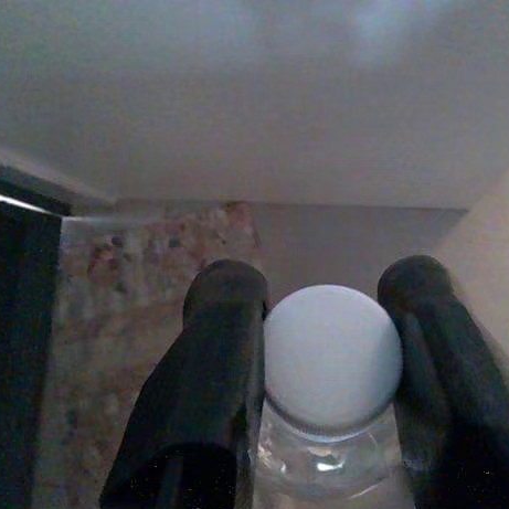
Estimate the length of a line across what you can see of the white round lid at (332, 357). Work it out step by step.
Actual span ≈ 2.7 cm
Opposite edges: (332, 285), (332, 433)
Span in pixels = 433 − 285 = 148 px
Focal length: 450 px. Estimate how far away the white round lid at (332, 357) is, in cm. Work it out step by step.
Depth = focal length × actual span / span in pixels = 450 × 2.7 / 148 = 8.2 cm
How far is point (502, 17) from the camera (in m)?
0.222
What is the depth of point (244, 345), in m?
0.072
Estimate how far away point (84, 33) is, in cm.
26.1
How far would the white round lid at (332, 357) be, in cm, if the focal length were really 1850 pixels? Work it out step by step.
Depth = focal length × actual span / span in pixels = 1850 × 2.7 / 148 = 33.8 cm
